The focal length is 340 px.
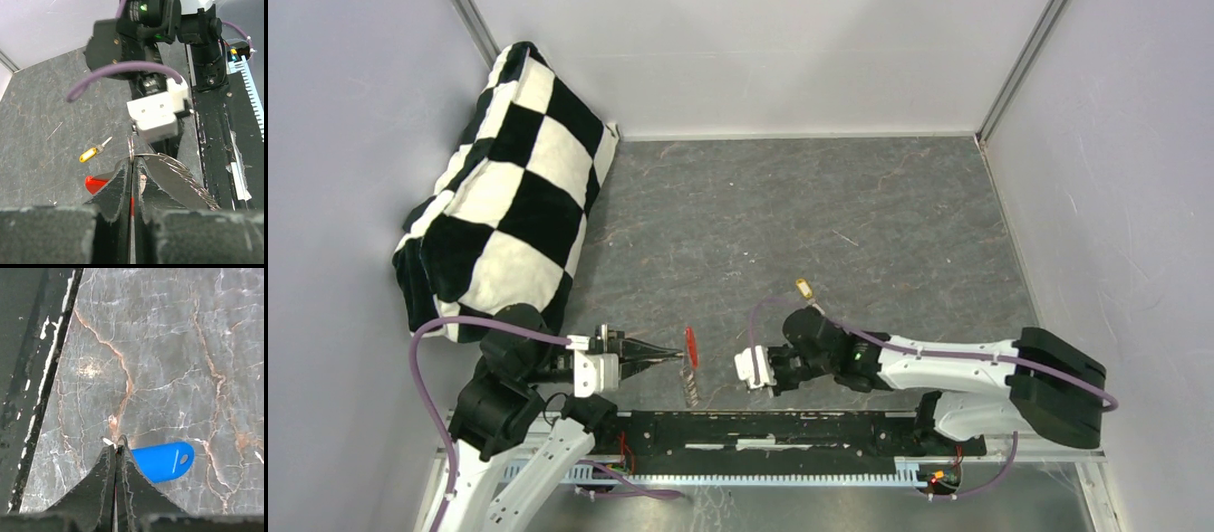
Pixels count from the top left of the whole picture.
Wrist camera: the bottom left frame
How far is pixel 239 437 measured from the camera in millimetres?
236

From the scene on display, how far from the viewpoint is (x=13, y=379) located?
20.5 cm

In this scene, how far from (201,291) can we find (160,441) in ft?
0.363

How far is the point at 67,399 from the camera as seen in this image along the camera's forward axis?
0.695 feet

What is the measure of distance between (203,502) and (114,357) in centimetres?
11.3

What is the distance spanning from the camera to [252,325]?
0.251 meters

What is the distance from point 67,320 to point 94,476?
14.0 centimetres

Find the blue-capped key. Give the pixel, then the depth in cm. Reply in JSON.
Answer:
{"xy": [165, 461], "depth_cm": 19.8}

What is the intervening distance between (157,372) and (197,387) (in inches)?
1.20

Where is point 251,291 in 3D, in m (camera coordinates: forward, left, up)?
(0.255, -0.088, 0.080)

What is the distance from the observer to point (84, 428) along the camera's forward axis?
0.694 feet

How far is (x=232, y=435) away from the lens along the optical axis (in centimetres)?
23.5

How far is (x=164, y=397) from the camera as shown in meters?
0.227

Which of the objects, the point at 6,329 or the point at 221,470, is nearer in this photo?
the point at 6,329

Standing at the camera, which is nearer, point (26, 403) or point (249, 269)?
point (26, 403)

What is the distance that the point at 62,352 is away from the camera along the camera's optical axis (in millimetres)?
215

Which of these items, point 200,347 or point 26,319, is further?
point 200,347

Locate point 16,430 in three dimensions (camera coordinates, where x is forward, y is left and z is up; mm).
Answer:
(201, 70, -19)
